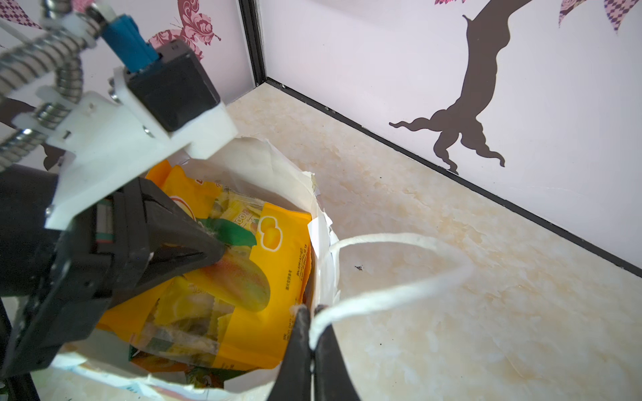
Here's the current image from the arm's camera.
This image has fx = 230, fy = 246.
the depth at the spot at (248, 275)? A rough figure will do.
Roughly 19cm.
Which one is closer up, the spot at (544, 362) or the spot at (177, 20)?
The spot at (544, 362).
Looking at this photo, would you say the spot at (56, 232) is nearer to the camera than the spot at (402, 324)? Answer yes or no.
Yes.
